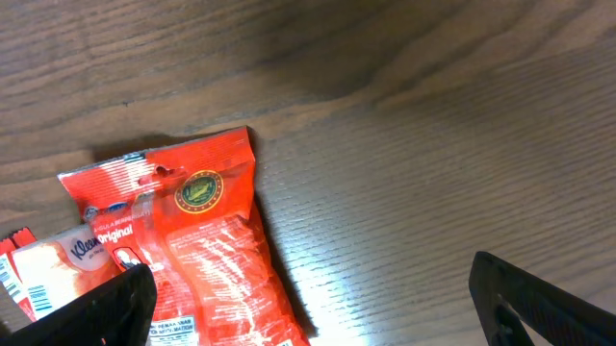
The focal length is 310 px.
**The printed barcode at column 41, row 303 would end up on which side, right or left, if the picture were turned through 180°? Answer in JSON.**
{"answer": "right"}

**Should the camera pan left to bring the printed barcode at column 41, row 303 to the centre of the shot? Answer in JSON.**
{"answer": "yes"}

